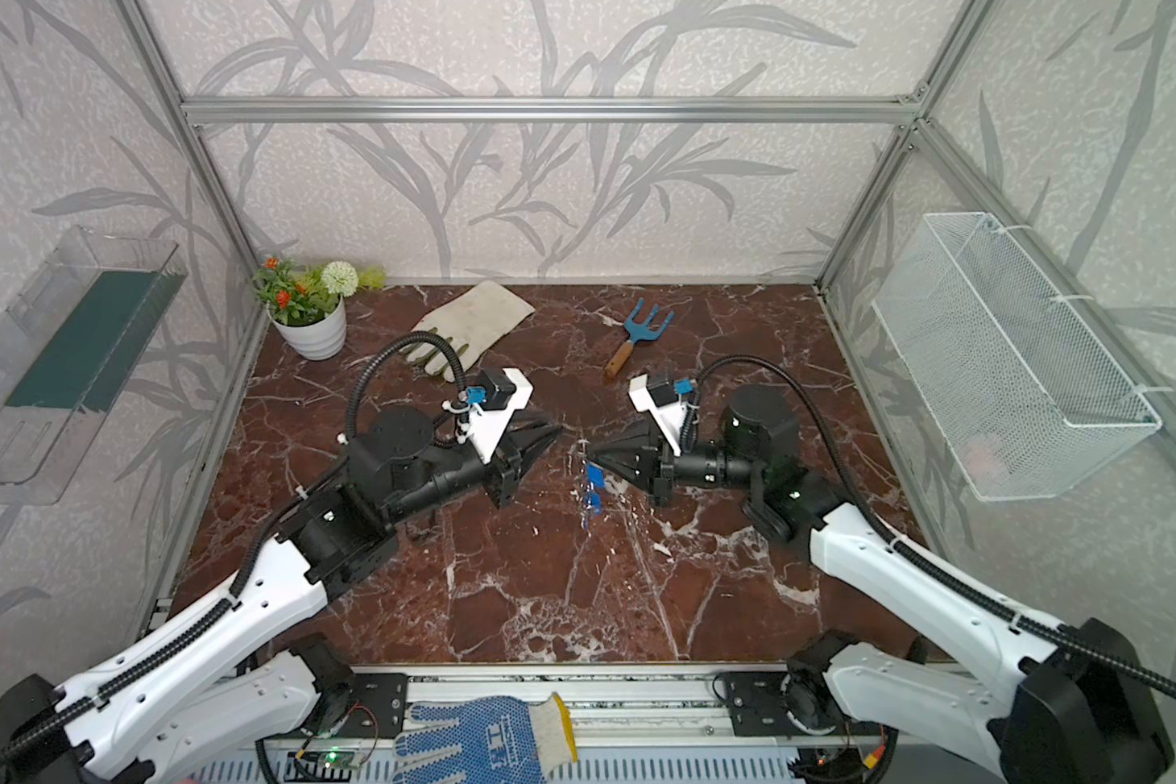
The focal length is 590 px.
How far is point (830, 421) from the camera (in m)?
1.034
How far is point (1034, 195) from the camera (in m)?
0.791
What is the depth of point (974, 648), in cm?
45.2
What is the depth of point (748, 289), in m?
1.236
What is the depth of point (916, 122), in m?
0.969
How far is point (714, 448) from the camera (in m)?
0.660
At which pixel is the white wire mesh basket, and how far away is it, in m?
(1032, 399), 0.640 m
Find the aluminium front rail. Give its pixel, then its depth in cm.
(639, 733), 74.1 cm
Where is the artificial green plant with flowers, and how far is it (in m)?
(304, 292), 0.997 m
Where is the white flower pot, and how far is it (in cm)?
(321, 339), 105.9 cm
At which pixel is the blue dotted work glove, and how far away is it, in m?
(512, 736), 0.725 m
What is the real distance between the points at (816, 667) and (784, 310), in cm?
72.5
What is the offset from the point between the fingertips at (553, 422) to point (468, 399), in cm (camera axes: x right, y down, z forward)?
-8.4, -3.9, -12.0
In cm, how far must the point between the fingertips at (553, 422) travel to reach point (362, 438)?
23.0
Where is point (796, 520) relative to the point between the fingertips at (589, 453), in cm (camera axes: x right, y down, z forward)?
18.5, 3.7, -13.8
